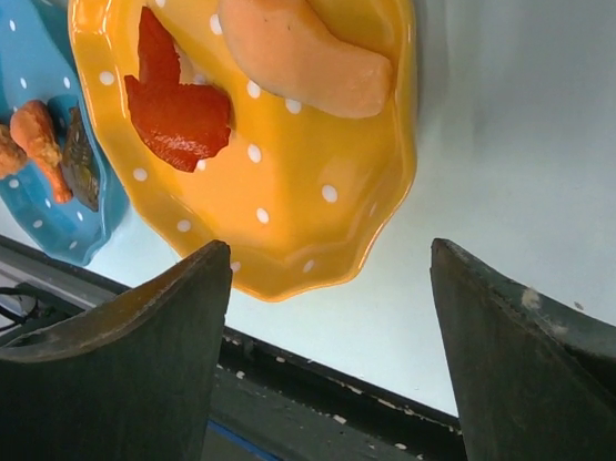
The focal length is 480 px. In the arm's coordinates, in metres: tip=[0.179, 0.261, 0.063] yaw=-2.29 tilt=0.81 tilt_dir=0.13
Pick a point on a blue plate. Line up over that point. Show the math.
Blue plate: at (12, 67)
Going straight down, the gripper lands at: (377, 223)
Error right in the picture ≈ -0.300 m
Error up in the picture ≈ 0.033 m
Picture right, in the arm's axes = (cos(yaw), sin(yaw)) = (cos(-2.29), sin(-2.29)) = (-0.659, -0.752)
Picture up, in the arm's axes = (-sin(yaw), cos(yaw)) = (0.752, -0.659)
Move = error right × picture right + error up × picture up = -0.300 × (-0.659, -0.752) + 0.033 × (0.752, -0.659) = (0.223, 0.204) m
Goal = tip + move = (0.179, 0.261) + (0.223, 0.204) = (0.402, 0.465) m
Length of the move = √(0.223² + 0.204²) = 0.302 m
Lined up before the move (within 0.02 m)? 0.302 ≥ 0.02, so no
